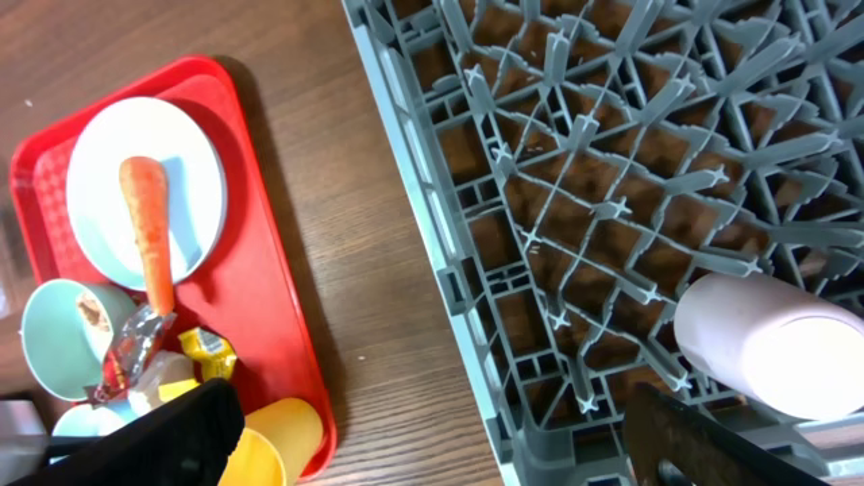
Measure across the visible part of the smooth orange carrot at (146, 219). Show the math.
Physical span ~ 13.8 cm
Edges: (142, 156), (152, 307)
Apparent span = sqrt((152 - 142)**2 + (307 - 156)**2) = 151 px
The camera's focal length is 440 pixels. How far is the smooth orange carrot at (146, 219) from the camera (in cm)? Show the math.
Depth = focal length * physical span / apparent span = 440 * 13.8 / 151 = 40.2 cm
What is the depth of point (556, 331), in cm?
33.8
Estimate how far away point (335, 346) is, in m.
0.399
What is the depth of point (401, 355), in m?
0.383
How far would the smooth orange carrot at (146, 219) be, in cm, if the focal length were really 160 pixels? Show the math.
Depth = focal length * physical span / apparent span = 160 * 13.8 / 151 = 14.6 cm
